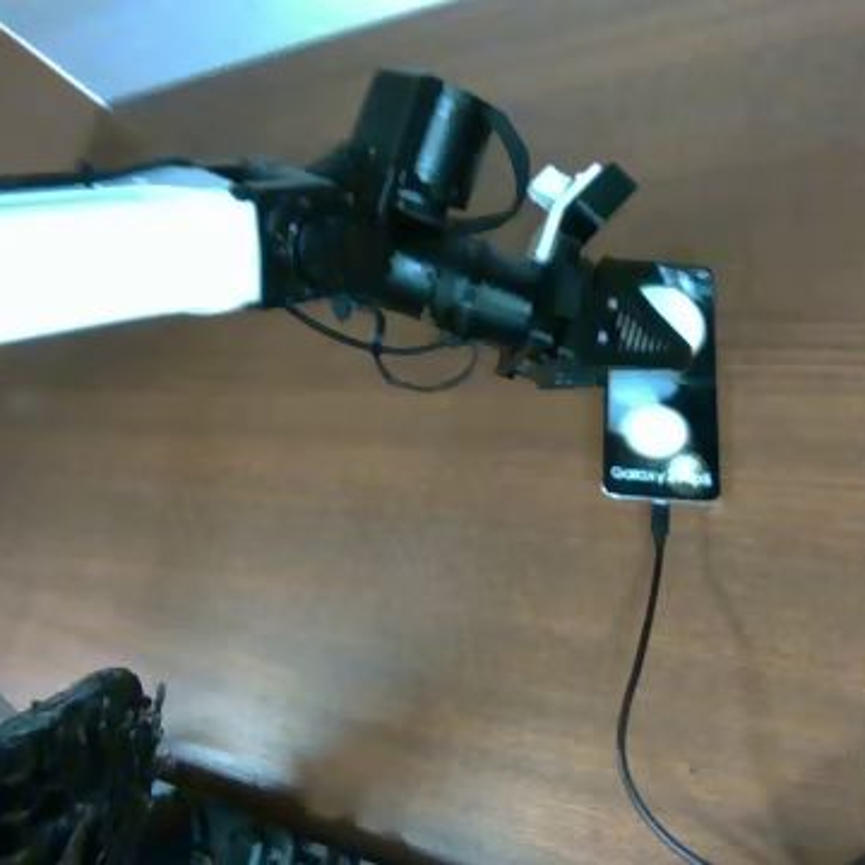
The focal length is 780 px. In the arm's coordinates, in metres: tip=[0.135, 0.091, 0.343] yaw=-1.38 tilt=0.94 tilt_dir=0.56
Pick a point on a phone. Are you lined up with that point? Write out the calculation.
Phone: at (661, 400)
Where the gripper would land if it went straight down: (849, 767)
Offset right in the picture ≈ -0.077 m
Offset up in the picture ≈ 0.210 m
Picture right, in the arm's axes = (cos(yaw), sin(yaw)) = (cos(-1.38), sin(-1.38)) = (0.190, -0.982)
Picture up, in the arm's axes = (-sin(yaw), cos(yaw)) = (0.982, 0.190)
Move = offset right · picture right + offset up · picture up = -0.077 · (0.190, -0.982) + 0.210 · (0.982, 0.190) = (0.192, 0.116) m
Target = tip + move = (0.135, 0.091) + (0.192, 0.116) = (0.327, 0.207) m
Distance to move = √(0.192² + 0.116²) = 0.224 m
Lined up (within 0.02 m)? 0.224 ≥ 0.02, so no
